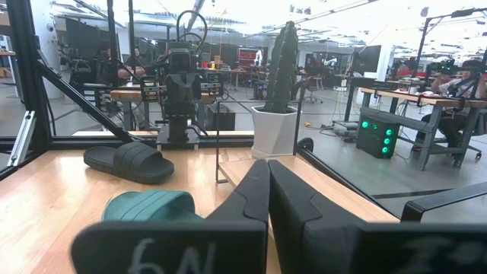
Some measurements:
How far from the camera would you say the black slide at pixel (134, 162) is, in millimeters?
approx. 528mm
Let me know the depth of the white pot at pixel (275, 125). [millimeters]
approx. 652mm
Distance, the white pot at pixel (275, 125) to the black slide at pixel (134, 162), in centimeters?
approx. 35.2cm
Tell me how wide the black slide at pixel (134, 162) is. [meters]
approx. 0.086m
